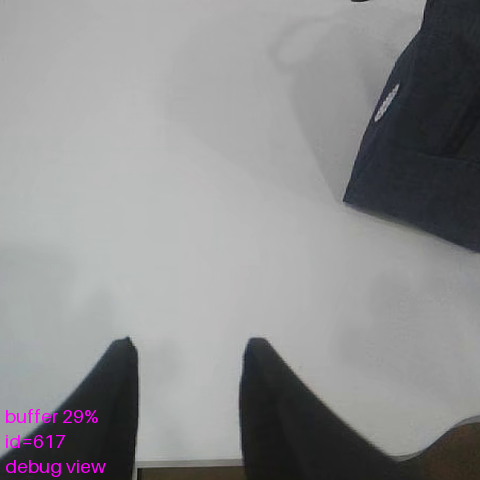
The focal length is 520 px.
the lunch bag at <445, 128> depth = 275 mm
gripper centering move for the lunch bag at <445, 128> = right by 135 mm and up by 31 mm
